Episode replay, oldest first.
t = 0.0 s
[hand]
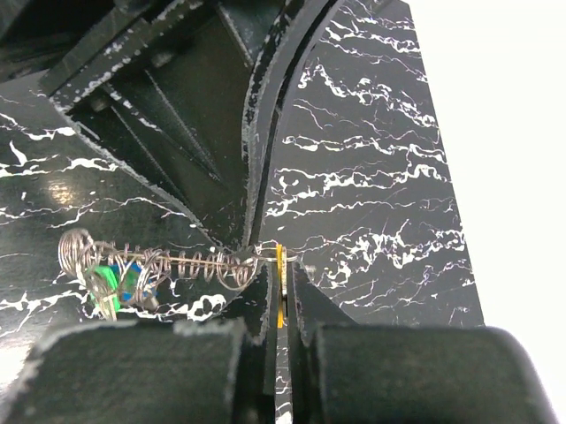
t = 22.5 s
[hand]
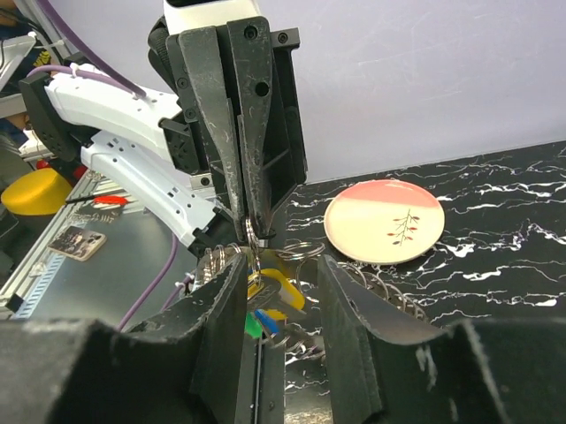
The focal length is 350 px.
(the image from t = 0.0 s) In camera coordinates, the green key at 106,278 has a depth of 32.0 centimetres.
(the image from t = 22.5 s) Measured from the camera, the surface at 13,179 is 258.2 centimetres away.
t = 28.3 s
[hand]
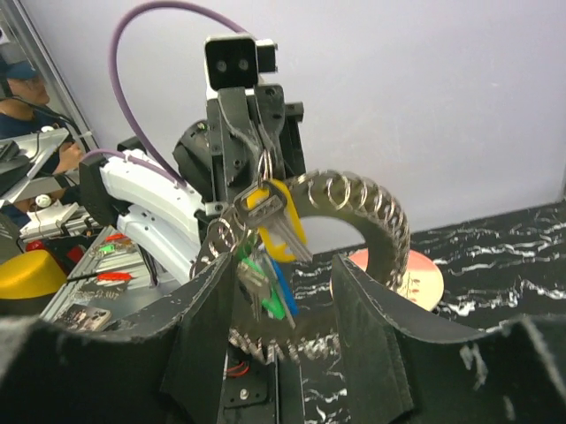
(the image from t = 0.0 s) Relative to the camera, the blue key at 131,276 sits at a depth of 33.2 centimetres.
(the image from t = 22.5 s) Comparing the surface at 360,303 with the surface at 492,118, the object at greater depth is the surface at 492,118.
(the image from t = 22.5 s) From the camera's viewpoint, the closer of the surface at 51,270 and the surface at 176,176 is the surface at 176,176.
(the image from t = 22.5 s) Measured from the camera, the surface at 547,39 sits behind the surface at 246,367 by 11.8 centimetres.
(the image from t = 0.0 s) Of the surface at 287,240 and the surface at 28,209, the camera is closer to the surface at 28,209.
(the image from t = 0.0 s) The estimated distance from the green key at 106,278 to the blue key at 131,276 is 2.2 centimetres.
